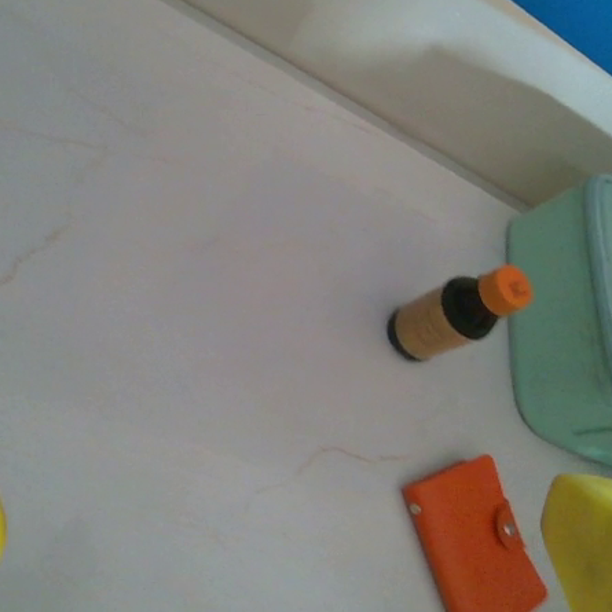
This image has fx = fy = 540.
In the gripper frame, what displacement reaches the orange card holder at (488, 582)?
It's 14.3 cm to the right, 23.8 cm down and 16.4 cm forward.
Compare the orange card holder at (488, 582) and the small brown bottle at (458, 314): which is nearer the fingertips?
The small brown bottle — that one's closer.
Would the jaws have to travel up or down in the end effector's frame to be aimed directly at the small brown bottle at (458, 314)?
Move down.
